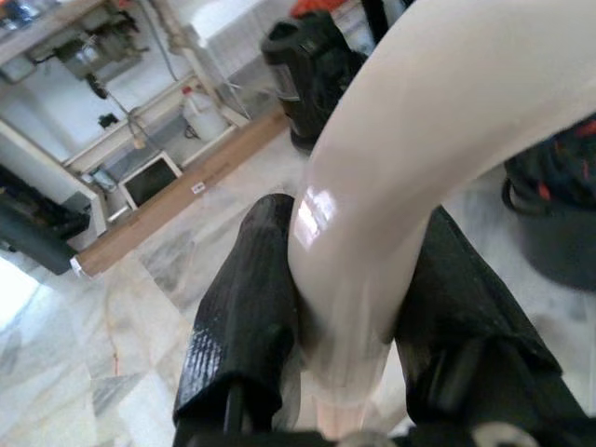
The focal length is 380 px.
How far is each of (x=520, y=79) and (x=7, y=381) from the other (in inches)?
62.93

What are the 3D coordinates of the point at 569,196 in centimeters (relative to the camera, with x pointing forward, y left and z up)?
(60.8, -44.0, 2.8)

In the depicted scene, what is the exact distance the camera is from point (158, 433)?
2.862ft

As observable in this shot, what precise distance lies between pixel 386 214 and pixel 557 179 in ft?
2.229

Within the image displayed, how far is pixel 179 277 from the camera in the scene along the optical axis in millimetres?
1183

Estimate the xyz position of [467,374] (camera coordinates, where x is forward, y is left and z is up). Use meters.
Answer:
(0.077, -0.035, -0.033)

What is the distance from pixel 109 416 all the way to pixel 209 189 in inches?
31.43

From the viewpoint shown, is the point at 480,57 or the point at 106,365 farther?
the point at 106,365

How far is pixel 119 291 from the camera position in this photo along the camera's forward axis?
4.124 ft

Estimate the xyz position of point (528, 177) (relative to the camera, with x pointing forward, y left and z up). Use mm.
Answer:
(650, -399, 65)

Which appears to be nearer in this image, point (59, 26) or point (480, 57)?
point (480, 57)

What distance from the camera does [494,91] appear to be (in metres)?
0.063

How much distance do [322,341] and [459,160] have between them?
44 mm

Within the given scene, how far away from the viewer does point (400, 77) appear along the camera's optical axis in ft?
0.241

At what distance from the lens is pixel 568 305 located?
719mm

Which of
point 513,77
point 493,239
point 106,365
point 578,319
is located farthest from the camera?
point 106,365

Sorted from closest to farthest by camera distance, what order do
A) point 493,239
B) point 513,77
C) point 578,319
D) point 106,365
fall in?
point 513,77
point 578,319
point 493,239
point 106,365

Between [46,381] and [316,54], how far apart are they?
1.251 metres

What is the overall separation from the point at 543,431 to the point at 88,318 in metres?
1.416

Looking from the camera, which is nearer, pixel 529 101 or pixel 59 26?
pixel 529 101

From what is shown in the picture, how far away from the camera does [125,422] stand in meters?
0.924

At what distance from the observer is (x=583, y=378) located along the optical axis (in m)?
0.634

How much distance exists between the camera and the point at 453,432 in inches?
2.82
